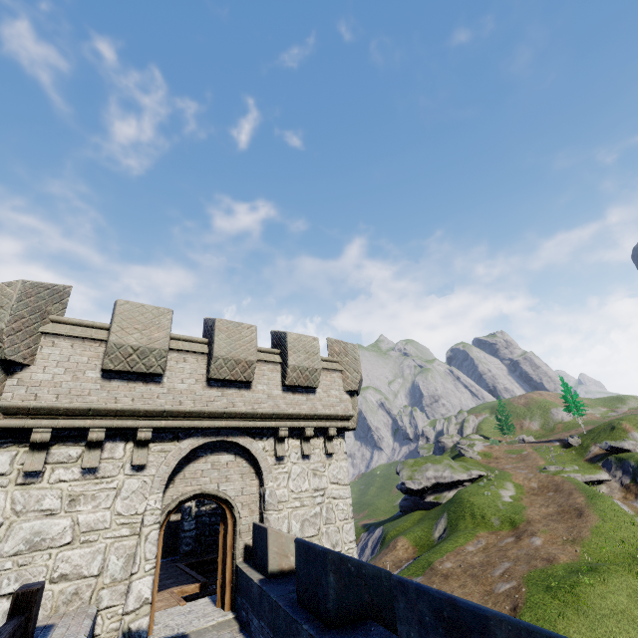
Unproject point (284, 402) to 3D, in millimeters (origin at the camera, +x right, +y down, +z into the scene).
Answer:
(-1130, 2736, 10484)

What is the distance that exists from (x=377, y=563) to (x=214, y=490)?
40.4 metres

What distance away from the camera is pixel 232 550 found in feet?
28.6

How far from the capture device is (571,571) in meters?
23.9

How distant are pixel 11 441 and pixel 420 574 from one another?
1420 inches

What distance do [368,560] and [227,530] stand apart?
4956 cm

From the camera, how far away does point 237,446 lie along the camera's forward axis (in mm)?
9758

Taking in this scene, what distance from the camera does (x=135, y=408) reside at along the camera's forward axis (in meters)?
7.89

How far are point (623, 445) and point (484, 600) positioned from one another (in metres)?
37.8

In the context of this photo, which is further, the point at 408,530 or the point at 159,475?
the point at 408,530

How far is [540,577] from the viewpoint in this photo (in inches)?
958

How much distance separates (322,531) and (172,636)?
14.7 ft

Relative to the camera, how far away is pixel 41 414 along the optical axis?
6.93 meters

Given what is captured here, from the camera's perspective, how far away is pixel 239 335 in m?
9.85

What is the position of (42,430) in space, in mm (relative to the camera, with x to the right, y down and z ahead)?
(-5959, 2394, 6871)

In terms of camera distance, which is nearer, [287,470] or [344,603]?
[344,603]

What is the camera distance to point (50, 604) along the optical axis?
6.27 m

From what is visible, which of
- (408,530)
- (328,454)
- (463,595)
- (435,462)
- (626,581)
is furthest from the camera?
(435,462)

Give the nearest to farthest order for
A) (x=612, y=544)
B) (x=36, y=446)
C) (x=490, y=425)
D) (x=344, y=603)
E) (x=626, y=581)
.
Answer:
(x=344, y=603) → (x=36, y=446) → (x=626, y=581) → (x=612, y=544) → (x=490, y=425)

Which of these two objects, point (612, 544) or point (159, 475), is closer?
point (159, 475)

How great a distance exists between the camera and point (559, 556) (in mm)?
26250

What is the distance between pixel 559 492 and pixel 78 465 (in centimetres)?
4972

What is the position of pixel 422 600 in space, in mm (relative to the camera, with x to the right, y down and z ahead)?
(1068, 2914, 3301)
